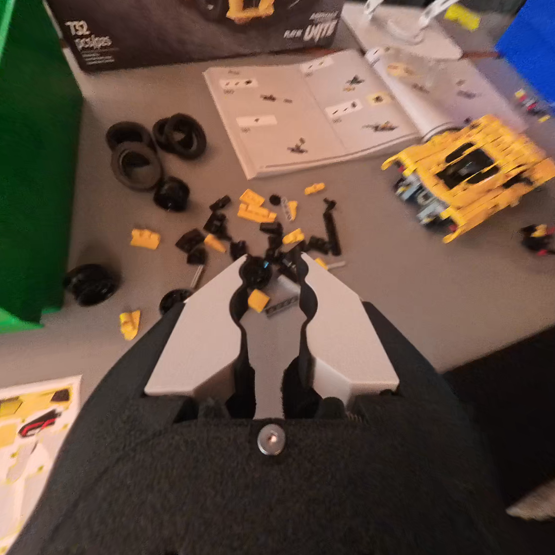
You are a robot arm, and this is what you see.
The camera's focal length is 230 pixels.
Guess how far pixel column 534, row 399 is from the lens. Close to 214 millimeters.
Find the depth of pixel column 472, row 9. That's 2105 millimeters.
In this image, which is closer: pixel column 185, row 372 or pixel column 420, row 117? Looks like pixel column 185, row 372.
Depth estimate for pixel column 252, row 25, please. 321 millimeters from the camera.
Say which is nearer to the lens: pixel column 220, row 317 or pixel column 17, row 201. Pixel column 220, row 317, I think.
